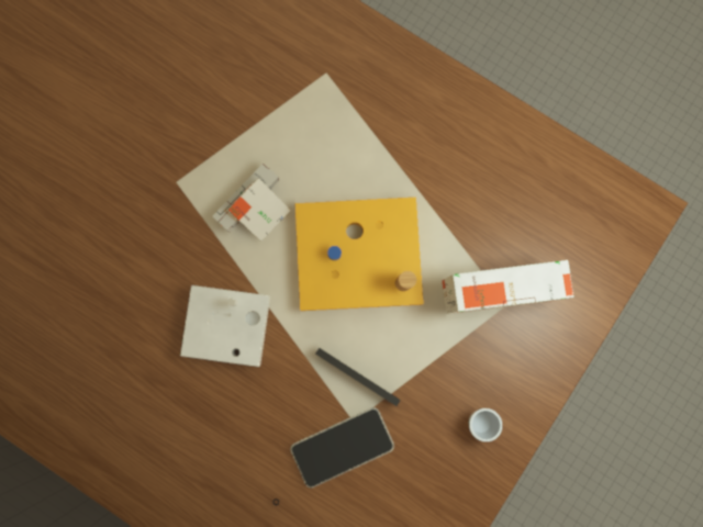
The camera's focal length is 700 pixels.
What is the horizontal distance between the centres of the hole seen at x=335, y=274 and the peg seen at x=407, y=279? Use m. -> 0.11
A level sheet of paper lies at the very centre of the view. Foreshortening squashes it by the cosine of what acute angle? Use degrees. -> 6
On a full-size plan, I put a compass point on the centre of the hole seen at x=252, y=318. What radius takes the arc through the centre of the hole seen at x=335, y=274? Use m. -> 0.15
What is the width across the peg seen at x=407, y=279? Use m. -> 0.03
